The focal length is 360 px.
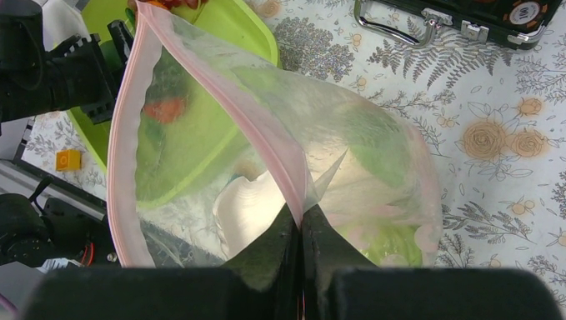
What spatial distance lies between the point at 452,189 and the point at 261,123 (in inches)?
12.33

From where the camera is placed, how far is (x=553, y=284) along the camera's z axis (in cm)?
32.4

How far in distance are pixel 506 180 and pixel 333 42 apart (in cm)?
26.1

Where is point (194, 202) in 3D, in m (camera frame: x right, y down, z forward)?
(-0.046, 0.022, 0.193)

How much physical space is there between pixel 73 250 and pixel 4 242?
104 mm

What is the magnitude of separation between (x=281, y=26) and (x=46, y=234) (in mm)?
421

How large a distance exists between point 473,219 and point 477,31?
0.635 feet

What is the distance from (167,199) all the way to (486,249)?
0.318 meters

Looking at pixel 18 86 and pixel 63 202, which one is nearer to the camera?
pixel 18 86

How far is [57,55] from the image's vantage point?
0.412 metres

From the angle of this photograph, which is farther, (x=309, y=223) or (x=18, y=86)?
(x=18, y=86)

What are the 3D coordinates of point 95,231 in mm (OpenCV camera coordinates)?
(-282, 107, 557)

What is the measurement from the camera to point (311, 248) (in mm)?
91

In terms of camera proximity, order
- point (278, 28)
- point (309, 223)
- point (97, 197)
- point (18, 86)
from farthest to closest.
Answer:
1. point (97, 197)
2. point (278, 28)
3. point (18, 86)
4. point (309, 223)

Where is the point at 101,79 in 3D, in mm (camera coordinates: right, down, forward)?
(-207, -92, 423)

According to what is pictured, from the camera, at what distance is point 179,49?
15.6 cm

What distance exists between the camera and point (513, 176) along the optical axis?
0.352 metres

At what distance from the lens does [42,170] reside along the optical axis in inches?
25.95

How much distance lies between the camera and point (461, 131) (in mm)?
380

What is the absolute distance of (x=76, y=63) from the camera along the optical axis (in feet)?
1.327

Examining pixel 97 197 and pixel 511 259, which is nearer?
pixel 511 259

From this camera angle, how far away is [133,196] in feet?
0.627

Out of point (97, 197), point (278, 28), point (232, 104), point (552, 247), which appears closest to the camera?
point (232, 104)
